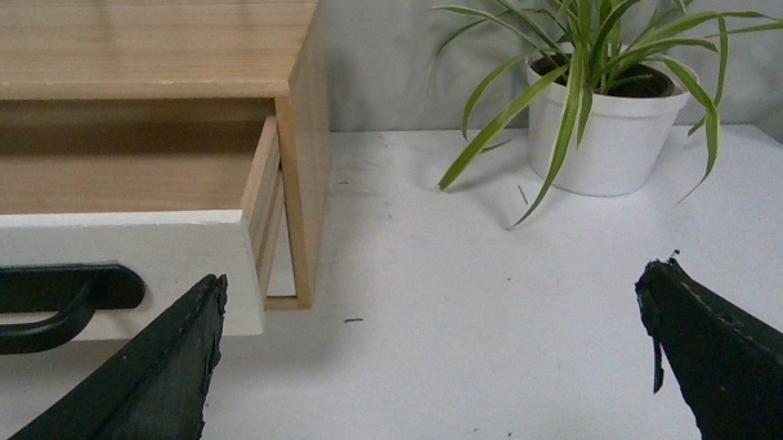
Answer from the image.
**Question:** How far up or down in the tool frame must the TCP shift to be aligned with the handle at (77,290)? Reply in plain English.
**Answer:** The up/down offset of the handle at (77,290) from the tool axis, in the gripper frame, is 9.2 cm down.

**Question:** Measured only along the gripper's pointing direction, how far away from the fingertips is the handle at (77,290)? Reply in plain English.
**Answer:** The approach depth from the fingertips to the handle at (77,290) is about 9.1 cm.

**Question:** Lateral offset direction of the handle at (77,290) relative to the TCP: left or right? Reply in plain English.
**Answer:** The lateral correction needed for the handle at (77,290) is to the left.

